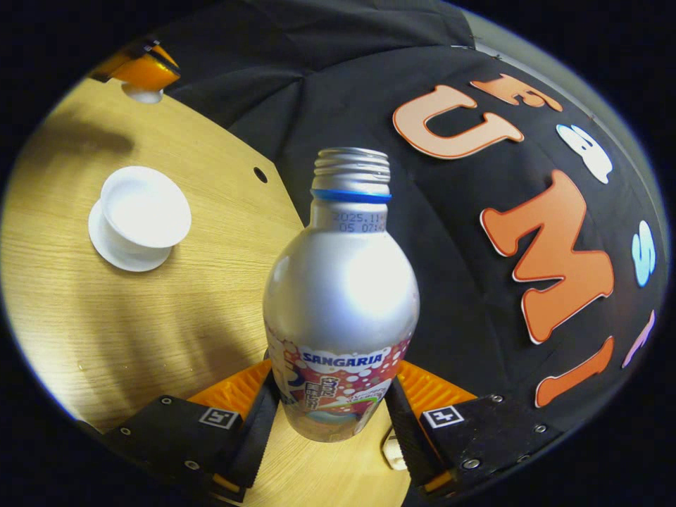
<question>Distance of the spot at pixel column 217, row 398 from the lens? No need to be exact. Tell me briefly.</question>
<answer>Roughly 3 inches.</answer>
<question>Which would the camera see as farther away: the spot at pixel column 258, row 336 or the spot at pixel column 308, row 136? Answer in a sentence.</question>
<answer>The spot at pixel column 308, row 136 is further away.</answer>
<question>closer one? the spot at pixel column 445, row 247 / the spot at pixel column 339, row 210
Tell me briefly.</question>
<answer>Going with the spot at pixel column 339, row 210.</answer>
<question>Say the depth of the spot at pixel column 518, row 298. No need to be exact. Answer in a sentence.</question>
<answer>That's 13 inches.</answer>
<question>What distance separates the spot at pixel column 246, row 191 from the camera? No need to be exact. Answer in a sentence.</question>
<answer>Its depth is about 16 inches.</answer>
<question>Report the point-to-point distance between the spot at pixel column 339, row 210 and the spot at pixel column 518, row 298. No need to be exact. Tell me briefly.</question>
<answer>~18 inches</answer>
